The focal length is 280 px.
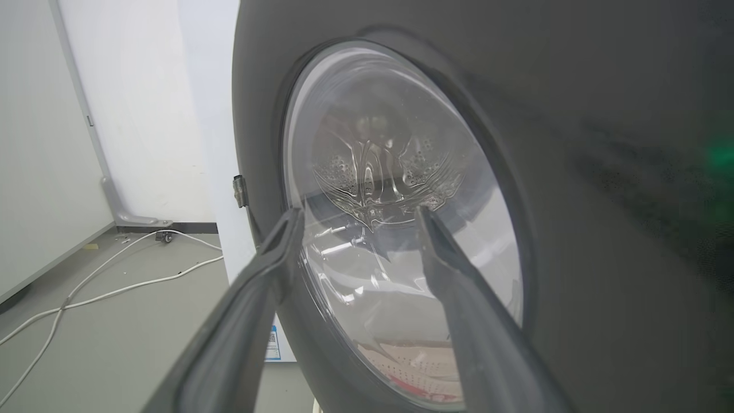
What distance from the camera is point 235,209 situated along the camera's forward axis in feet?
1.507

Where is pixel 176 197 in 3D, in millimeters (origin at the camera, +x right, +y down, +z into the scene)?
(-732, -10, 1094)

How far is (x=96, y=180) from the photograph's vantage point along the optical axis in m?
1.015

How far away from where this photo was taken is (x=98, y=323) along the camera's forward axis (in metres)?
0.747

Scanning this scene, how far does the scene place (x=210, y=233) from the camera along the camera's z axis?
1.161 meters

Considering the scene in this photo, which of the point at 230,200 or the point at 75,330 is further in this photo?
the point at 75,330

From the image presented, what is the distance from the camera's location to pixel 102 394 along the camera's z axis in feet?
1.882

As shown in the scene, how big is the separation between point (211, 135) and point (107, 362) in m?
0.660

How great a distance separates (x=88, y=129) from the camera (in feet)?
3.161

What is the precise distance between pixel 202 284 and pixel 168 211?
414mm

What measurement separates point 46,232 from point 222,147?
0.899m

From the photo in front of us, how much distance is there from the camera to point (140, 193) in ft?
3.557

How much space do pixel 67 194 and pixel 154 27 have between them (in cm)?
62.1

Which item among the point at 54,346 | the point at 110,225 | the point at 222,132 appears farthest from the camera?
the point at 110,225

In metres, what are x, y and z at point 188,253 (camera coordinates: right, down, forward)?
(-0.659, 0.199, 1.050)

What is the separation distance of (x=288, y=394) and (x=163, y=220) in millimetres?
905

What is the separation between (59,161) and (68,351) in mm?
593

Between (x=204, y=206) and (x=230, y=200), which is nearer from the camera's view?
(x=230, y=200)

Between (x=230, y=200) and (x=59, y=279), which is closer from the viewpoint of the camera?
(x=230, y=200)

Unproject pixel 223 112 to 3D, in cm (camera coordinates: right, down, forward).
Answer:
(-19.9, -12.4, 39.8)

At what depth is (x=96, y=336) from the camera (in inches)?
27.86

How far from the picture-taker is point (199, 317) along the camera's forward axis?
773mm

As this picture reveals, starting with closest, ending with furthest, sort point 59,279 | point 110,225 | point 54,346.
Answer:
point 54,346 → point 59,279 → point 110,225
